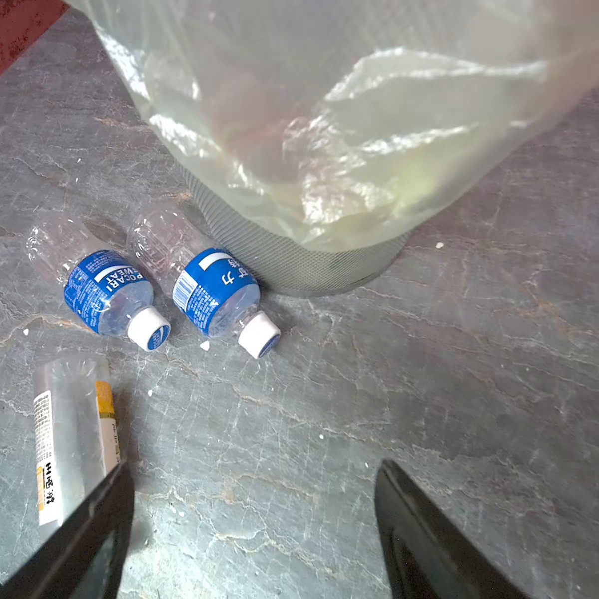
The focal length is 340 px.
what sideways move puts the gripper in line with the white-capped bottle near (107, 292)?
=> Left 115 mm
How far ahead of your fingertips is the white-capped bottle near (107, 292), counting only the way the gripper faces?
=> About 189 mm
